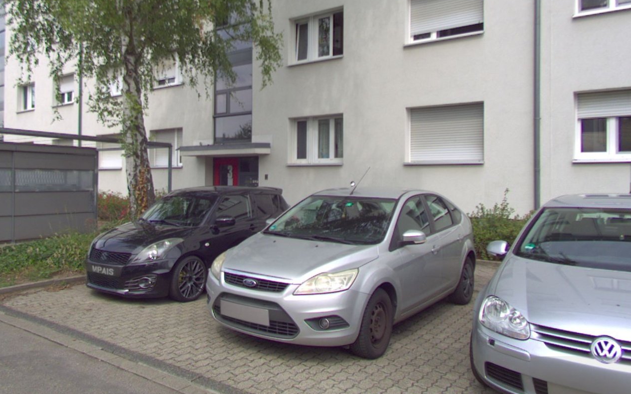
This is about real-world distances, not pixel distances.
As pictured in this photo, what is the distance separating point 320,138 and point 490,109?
4.51 meters

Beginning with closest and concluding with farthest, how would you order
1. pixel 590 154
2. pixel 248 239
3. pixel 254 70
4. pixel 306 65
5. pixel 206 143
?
pixel 248 239, pixel 590 154, pixel 306 65, pixel 254 70, pixel 206 143

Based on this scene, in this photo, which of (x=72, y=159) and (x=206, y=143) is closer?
(x=72, y=159)

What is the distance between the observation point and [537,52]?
35.1ft

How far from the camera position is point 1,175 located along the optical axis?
1043 cm

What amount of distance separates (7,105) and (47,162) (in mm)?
14961

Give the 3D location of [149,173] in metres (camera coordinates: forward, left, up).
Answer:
(8.71, 3.02, 0.41)

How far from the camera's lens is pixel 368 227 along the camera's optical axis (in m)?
5.60

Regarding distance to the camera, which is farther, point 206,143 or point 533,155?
point 206,143

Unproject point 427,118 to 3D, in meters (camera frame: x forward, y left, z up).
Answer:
(12.14, -2.58, 1.82)

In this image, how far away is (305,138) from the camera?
14163 millimetres

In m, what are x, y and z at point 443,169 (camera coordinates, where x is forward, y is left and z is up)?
(11.70, -2.82, 0.63)

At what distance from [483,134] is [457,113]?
2.43ft

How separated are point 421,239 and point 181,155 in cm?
1141

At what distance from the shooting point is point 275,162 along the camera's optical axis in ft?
46.4

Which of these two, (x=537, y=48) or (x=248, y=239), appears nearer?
(x=248, y=239)

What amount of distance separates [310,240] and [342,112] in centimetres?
830

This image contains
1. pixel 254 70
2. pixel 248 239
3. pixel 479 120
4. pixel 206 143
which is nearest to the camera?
pixel 248 239

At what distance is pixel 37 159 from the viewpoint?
36.5 ft

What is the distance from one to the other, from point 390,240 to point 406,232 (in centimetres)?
21

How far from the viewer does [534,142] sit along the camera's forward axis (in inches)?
424

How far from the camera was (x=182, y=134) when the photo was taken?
16.2 metres

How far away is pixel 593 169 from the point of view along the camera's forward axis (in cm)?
1025
